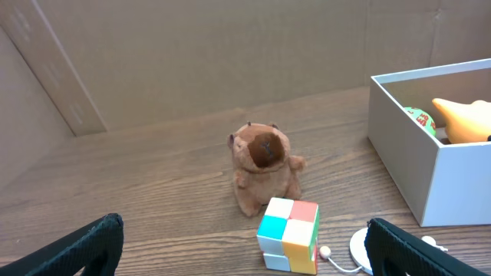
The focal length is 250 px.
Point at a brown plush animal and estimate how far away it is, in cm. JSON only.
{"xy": [266, 168], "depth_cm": 27.9}
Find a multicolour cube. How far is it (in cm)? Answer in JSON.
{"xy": [288, 227], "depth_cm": 23.1}
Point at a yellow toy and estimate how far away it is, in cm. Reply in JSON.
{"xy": [468, 117], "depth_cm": 30.8}
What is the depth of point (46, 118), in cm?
61.7
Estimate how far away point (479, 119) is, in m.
0.297
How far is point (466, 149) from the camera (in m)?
0.201
